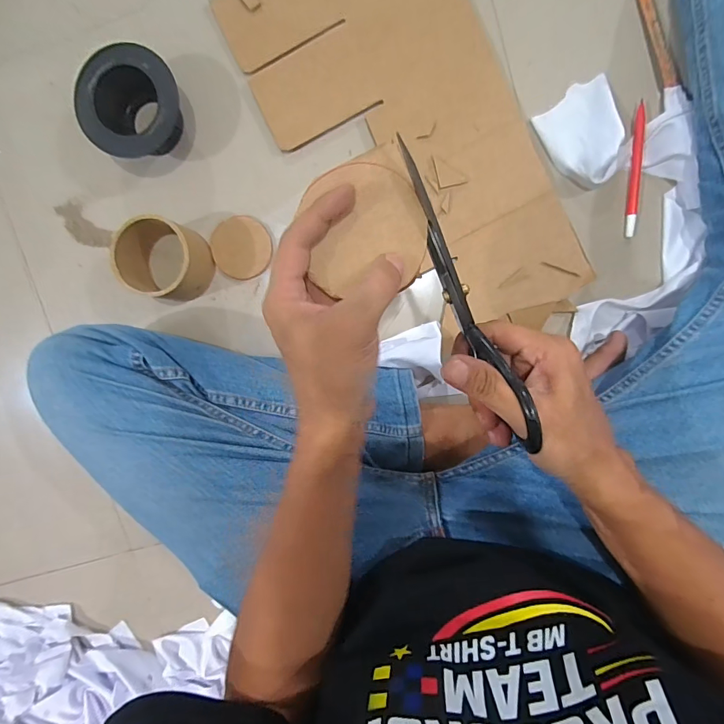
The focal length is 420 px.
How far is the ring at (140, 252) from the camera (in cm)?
46.0
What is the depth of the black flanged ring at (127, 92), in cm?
45.3
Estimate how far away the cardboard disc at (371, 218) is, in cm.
26.7
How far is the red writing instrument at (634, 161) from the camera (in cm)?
44.1
